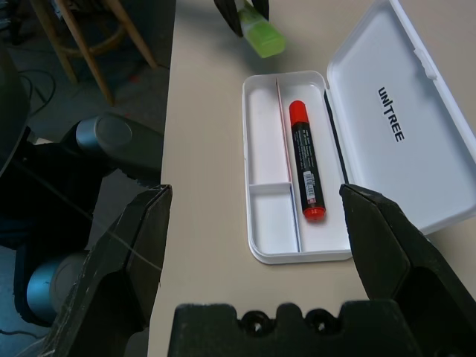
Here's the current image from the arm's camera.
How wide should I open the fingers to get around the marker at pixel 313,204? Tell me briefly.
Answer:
1.6 cm, roughly.
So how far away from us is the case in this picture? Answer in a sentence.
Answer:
Its depth is about 19.3 cm.
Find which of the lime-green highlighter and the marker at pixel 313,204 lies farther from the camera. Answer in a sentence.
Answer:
I think the lime-green highlighter.
